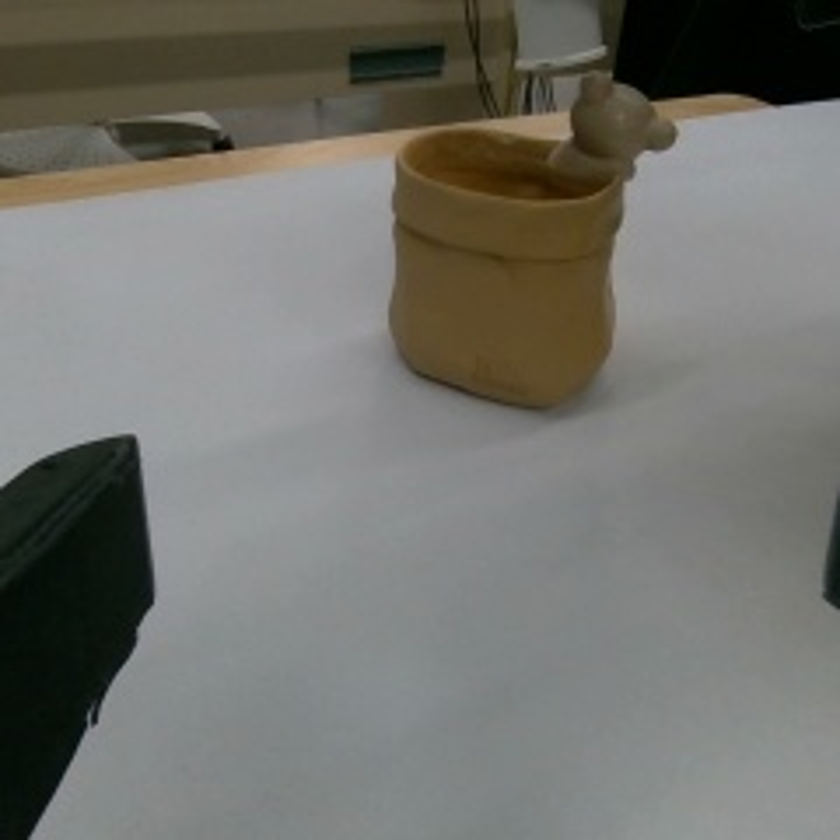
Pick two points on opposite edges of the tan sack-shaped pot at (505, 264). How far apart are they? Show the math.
Physical span ≈ 7.5 cm
Edges: (393, 191), (610, 259)
Apparent span = √((610 − 393)² + (259 − 191)²) = 227 px
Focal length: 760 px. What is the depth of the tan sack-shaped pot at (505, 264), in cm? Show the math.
Distance from the camera = focal length × physical span ÷ apparent span = 760 × 7.5 ÷ 227 = 25.1 cm
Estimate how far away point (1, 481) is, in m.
0.23
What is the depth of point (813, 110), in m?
0.60
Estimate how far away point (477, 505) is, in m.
0.23
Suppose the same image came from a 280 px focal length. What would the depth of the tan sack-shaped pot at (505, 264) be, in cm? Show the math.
Distance from the camera = focal length × physical span ÷ apparent span = 280 × 7.5 ÷ 227 = 9.3 cm
